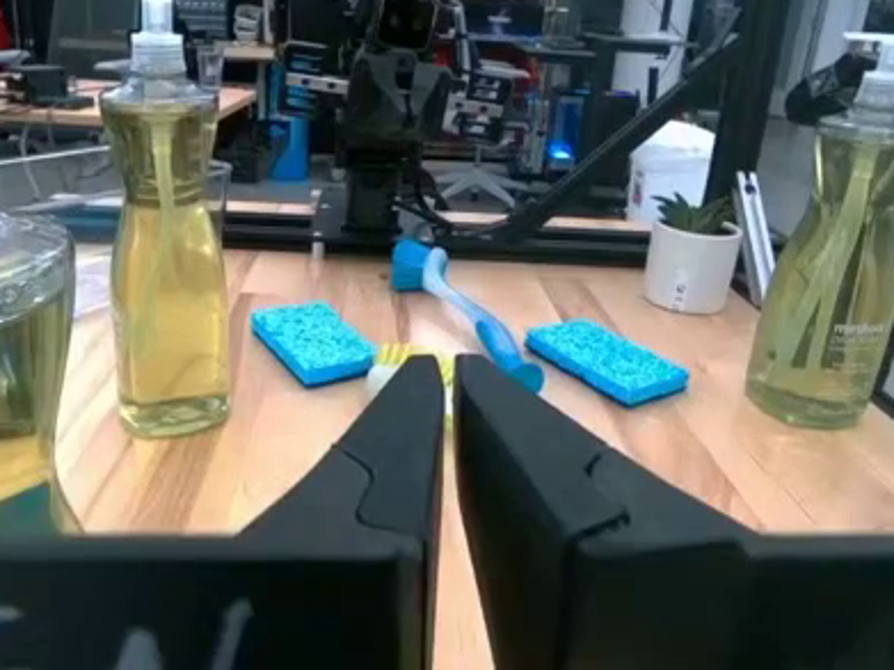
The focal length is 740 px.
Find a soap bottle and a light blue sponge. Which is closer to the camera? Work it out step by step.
Soap bottle: at (821, 339), depth ≈ 47.0 cm
Light blue sponge: at (577, 346), depth ≈ 54.9 cm
Compare the depths: 47.0 < 54.9
Closer: soap bottle
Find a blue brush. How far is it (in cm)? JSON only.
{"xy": [419, 261], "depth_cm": 67.5}
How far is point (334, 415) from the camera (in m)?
0.47
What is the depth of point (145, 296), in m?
0.41
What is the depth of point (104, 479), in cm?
39.5
